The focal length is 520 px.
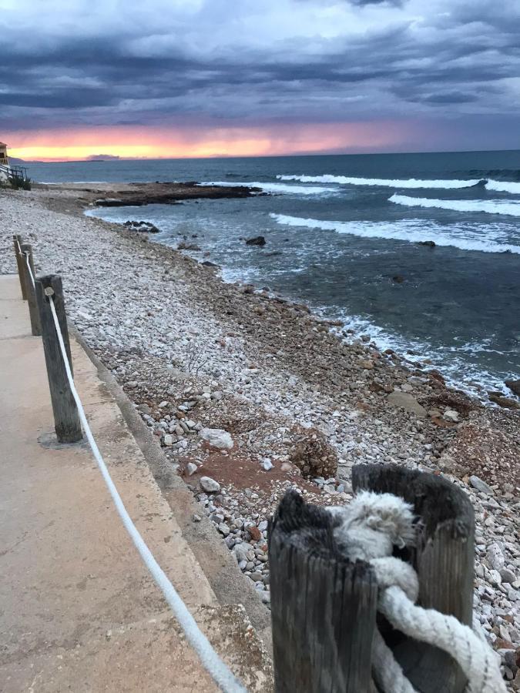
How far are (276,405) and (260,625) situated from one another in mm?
3685

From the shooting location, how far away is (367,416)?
685 centimetres

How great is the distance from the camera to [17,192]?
35.5 meters

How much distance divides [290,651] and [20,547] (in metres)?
2.41

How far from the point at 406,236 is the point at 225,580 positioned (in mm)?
23490

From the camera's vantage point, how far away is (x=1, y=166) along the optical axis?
1580 inches

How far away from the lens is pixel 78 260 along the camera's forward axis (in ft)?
44.0

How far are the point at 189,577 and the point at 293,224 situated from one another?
29022 mm

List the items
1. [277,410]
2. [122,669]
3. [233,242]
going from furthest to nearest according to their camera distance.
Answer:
[233,242]
[277,410]
[122,669]

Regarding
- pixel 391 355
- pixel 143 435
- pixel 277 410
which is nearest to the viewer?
pixel 143 435

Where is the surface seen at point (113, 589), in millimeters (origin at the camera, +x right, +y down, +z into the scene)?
(-749, 1244, 2666)

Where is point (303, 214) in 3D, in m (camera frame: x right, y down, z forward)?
(2.97, -8.94, 35.25)

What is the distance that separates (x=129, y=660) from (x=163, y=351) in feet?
17.6

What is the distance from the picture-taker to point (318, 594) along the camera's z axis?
960 mm

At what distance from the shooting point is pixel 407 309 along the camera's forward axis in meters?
13.2

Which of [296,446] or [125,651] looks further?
[296,446]

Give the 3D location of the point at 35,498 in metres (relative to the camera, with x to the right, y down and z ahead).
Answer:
(-1.46, 0.99, 3.37)

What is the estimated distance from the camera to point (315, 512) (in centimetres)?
108

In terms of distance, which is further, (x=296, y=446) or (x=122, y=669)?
(x=296, y=446)

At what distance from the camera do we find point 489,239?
890 inches

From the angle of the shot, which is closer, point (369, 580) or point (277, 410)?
point (369, 580)

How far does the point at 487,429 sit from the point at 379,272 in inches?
432

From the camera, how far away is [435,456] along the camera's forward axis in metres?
6.06
